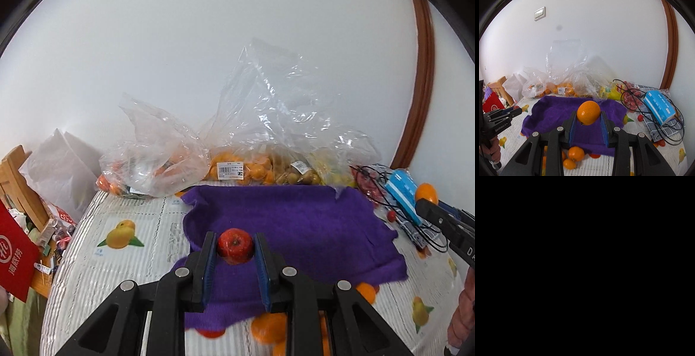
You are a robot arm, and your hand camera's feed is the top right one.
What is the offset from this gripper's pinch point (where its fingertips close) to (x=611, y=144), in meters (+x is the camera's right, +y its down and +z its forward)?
(0.019, 0.010, -0.067)

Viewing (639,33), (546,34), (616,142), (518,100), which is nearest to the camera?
(616,142)

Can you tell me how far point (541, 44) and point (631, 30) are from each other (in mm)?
531

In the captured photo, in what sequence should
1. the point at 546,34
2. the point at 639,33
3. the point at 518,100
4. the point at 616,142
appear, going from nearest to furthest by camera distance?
the point at 616,142, the point at 639,33, the point at 546,34, the point at 518,100

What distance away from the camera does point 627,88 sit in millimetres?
398

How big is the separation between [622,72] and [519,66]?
799 millimetres

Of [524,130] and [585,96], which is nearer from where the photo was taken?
[524,130]

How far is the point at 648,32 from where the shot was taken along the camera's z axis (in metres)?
0.28

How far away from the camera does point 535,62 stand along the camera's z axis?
0.48 metres

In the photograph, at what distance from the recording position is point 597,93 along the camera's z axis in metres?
0.36

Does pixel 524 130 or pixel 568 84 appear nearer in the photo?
pixel 524 130

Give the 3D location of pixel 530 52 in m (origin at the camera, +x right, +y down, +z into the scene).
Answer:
(-0.414, -0.283, 0.433)

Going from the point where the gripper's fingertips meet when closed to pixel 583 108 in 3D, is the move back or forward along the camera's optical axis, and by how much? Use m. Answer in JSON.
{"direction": "back", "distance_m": 0.018}

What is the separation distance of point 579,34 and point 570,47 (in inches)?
4.84

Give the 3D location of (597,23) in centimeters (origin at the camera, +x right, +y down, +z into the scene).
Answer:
(4.4, -34.4, 31.3)

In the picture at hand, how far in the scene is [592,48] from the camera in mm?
397

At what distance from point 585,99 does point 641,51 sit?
0.40 m

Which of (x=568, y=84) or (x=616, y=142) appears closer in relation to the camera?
(x=616, y=142)

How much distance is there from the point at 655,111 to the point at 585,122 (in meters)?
0.31

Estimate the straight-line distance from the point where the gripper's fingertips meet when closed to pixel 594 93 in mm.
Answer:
226

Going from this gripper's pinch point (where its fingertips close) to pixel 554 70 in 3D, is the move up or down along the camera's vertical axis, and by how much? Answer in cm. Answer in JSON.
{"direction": "up", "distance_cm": 11.0}

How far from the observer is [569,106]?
36.8 centimetres

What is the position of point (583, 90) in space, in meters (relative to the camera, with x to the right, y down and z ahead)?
(-0.024, -0.006, 0.420)

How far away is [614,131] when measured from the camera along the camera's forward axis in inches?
2.87

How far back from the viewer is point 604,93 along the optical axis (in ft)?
1.23

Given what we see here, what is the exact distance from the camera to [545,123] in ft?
0.93

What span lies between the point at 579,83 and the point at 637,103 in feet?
0.94
